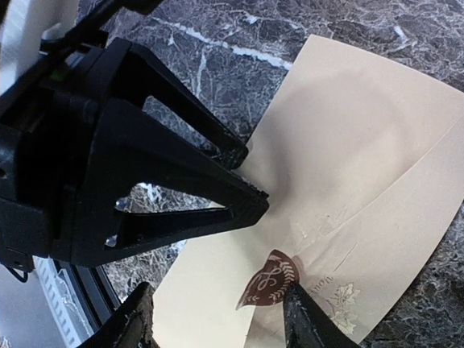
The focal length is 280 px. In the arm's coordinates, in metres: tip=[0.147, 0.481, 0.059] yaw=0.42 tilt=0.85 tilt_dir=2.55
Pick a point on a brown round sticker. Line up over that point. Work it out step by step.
Brown round sticker: at (267, 289)
Spot straight below the gripper: (252, 280)
Gap right in the picture: about 0.007 m
Gap up in the picture: about -0.004 m
Picture right, in the arm's axes = (cos(yaw), sin(yaw)) = (cos(0.42), sin(0.42)) = (0.913, 0.408)
Picture up, in the arm's axes = (-sin(yaw), cos(yaw)) = (-0.408, 0.913)
Move = gap right * picture right + gap up * picture up = 0.007 * (0.913, 0.408) + (-0.004) * (-0.408, 0.913) = (0.008, -0.001) m
Target = tip + move = (0.147, 0.481) + (0.008, -0.001) = (0.155, 0.480) m
Length of the move = sqrt(0.008^2 + (-0.001)^2) = 0.008 m
Lined up to begin with (within 0.02 m)? 0.008 < 0.02, so yes
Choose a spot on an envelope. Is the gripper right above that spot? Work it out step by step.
Envelope: at (352, 118)
Spot straight below the gripper: (252, 280)
Gap right in the picture: about 0.050 m
Gap up in the picture: about 0.075 m
Picture right, in the arm's axes = (cos(yaw), sin(yaw)) = (cos(0.42), sin(0.42)) = (0.913, 0.408)
Picture up, in the arm's axes = (-sin(yaw), cos(yaw)) = (-0.408, 0.913)
Move = gap right * picture right + gap up * picture up = 0.050 * (0.913, 0.408) + 0.075 * (-0.408, 0.913) = (0.015, 0.089) m
Target = tip + move = (0.147, 0.481) + (0.015, 0.089) = (0.162, 0.570) m
Length of the move = sqrt(0.015^2 + 0.089^2) = 0.090 m
Lined up (within 0.02 m)? 0.090 >= 0.02, so no
